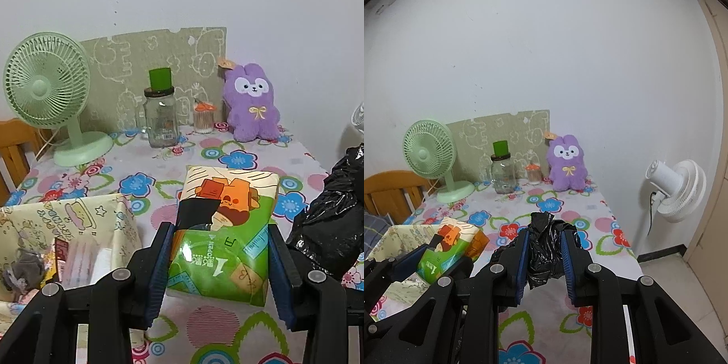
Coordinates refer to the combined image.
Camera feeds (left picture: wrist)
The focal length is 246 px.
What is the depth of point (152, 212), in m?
0.379
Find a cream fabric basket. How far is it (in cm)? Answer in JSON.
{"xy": [16, 234], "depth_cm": 23.8}
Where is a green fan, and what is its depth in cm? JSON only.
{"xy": [49, 95], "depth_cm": 38.4}
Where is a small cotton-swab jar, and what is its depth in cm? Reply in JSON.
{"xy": [204, 119], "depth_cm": 62.2}
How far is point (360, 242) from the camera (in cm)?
10.3
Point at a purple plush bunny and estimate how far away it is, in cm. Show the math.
Position in the image: (252, 102)
Opposite edges: (224, 106), (274, 100)
Size in pixels = √((274 − 224)² + (106 − 100)²) = 50 px
Physical size ≈ 12.8 cm
Depth = focal length × physical size / size in pixels = 246 × 12.8 / 50 = 63.0 cm
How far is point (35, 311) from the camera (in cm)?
5.0
